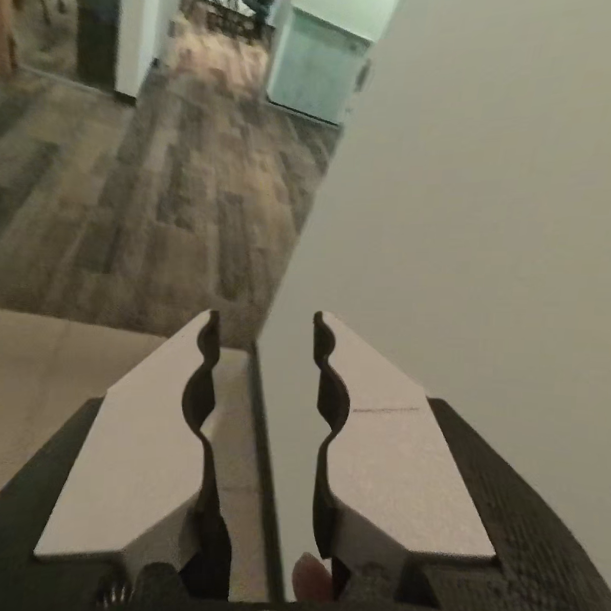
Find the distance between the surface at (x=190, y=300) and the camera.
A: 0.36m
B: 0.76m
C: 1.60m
C
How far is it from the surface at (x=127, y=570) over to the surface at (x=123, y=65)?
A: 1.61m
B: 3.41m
B
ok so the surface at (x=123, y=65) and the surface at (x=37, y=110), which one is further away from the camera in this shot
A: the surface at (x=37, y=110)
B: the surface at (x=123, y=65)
B
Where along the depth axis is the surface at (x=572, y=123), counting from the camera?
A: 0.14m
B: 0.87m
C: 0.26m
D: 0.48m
D
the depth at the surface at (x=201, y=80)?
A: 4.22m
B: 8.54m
A
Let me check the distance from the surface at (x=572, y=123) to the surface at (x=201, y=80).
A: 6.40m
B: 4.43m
B
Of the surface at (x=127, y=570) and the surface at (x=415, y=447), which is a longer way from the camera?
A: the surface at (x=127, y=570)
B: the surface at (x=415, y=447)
B
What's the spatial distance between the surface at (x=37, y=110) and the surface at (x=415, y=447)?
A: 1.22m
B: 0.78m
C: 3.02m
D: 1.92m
C
